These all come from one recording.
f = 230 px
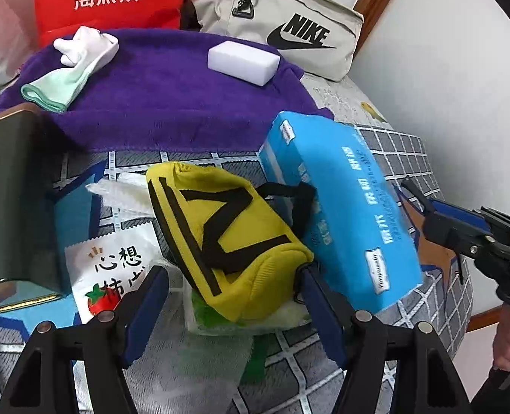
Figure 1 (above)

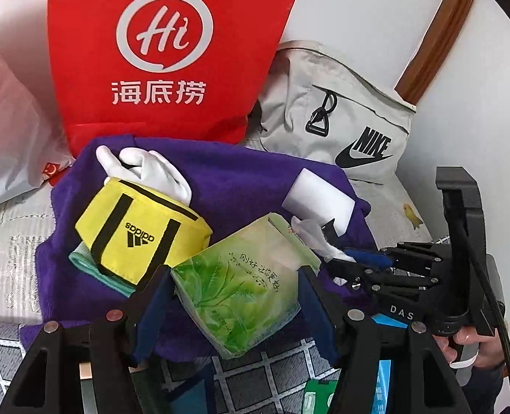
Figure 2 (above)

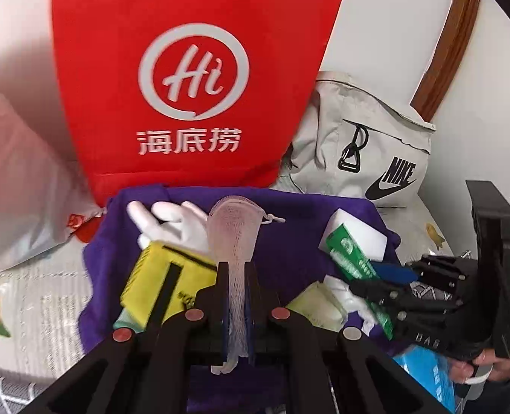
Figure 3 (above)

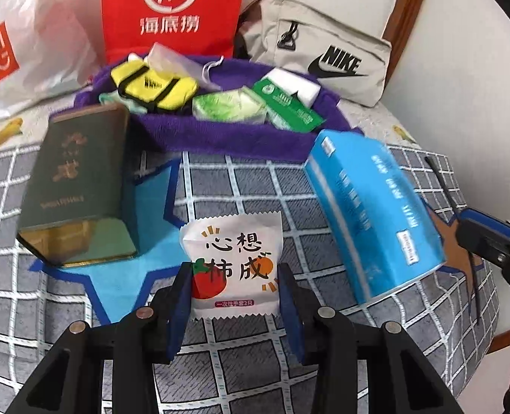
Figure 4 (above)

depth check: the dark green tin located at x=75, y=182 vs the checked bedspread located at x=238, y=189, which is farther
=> the checked bedspread
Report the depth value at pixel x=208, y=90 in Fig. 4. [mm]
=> 288 mm
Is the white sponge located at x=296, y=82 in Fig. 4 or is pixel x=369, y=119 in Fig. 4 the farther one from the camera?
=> pixel x=369, y=119 in Fig. 4
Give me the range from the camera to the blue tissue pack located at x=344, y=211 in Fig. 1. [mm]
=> 136 mm
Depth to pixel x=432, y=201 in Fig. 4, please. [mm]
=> 297 mm
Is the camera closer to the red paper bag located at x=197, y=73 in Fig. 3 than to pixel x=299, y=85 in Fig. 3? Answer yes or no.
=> yes
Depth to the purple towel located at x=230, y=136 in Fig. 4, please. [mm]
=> 214 mm
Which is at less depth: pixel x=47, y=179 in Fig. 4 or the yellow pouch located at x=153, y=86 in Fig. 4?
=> pixel x=47, y=179 in Fig. 4
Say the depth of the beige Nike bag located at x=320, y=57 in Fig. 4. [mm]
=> 345 mm
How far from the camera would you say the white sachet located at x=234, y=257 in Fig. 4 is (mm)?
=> 115 mm
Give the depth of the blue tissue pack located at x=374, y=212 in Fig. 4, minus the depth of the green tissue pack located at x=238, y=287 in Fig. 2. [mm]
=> 47 mm
